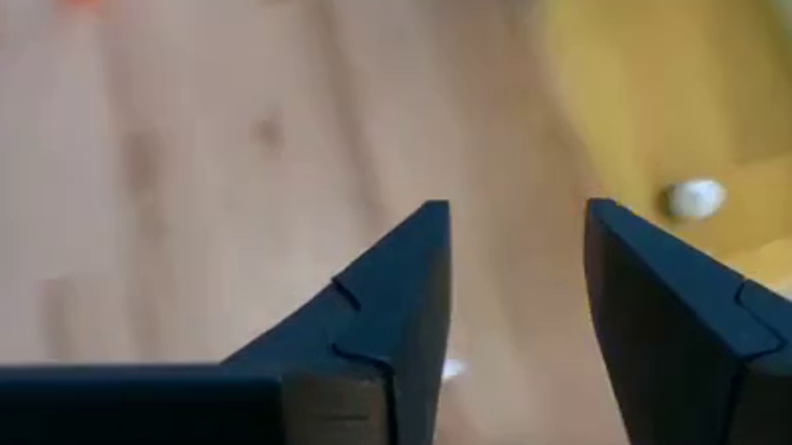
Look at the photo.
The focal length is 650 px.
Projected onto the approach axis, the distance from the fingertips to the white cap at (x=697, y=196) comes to 7.3in.
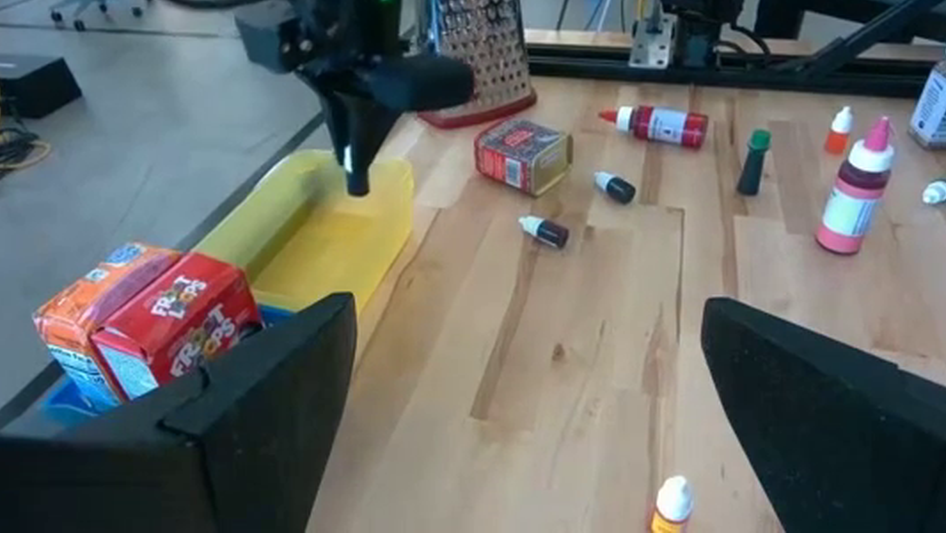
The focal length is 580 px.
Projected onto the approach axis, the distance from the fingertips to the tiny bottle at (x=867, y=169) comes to 11.1in.
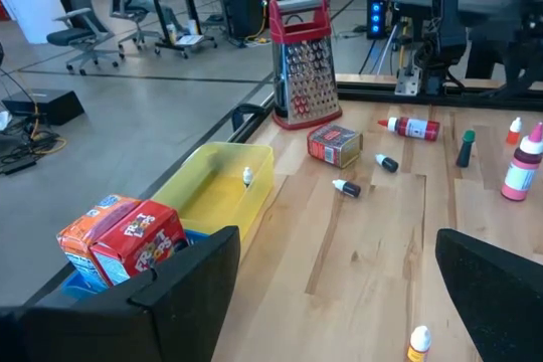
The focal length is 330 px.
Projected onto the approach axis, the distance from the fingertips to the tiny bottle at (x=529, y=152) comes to 11.1in.
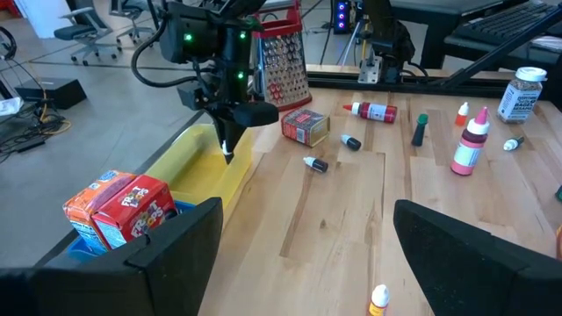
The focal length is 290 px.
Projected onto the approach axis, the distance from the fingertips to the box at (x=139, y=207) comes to 6.7in.
